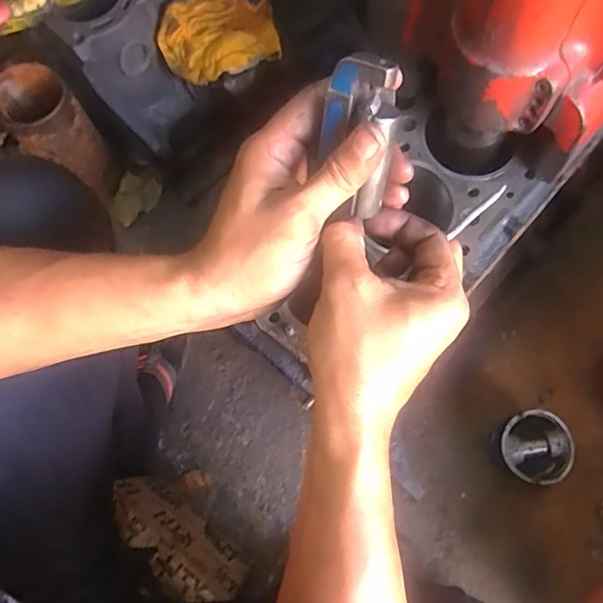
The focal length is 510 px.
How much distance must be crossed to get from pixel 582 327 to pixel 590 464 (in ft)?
0.66

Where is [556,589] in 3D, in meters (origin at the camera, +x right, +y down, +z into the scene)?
(0.343, 0.387, 0.631)

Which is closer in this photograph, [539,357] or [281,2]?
[539,357]

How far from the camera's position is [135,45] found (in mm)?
679

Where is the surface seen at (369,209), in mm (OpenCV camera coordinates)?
(38, -50, 284)

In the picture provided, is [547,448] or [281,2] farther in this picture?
[281,2]

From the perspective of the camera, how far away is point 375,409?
0.831 ft

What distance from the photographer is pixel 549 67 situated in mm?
374

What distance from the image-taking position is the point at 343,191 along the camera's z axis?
0.26 meters

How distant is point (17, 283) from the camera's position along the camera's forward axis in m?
0.30

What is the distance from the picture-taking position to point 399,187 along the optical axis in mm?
283

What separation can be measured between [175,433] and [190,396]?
0.187 ft

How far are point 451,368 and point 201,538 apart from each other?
419mm

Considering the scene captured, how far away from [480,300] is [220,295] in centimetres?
50.3

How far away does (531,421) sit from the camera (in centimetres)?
65.6

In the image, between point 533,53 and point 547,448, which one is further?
point 547,448

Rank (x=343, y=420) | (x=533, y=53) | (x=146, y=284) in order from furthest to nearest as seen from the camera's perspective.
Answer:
1. (x=533, y=53)
2. (x=146, y=284)
3. (x=343, y=420)

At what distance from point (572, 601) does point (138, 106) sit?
2.887 ft

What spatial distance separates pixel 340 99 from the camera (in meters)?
0.25

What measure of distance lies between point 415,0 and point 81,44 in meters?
0.41

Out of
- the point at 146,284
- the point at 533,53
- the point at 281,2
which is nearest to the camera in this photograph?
the point at 146,284

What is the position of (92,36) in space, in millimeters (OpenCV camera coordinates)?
(-239, -303, 639)

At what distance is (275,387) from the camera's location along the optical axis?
0.77 metres
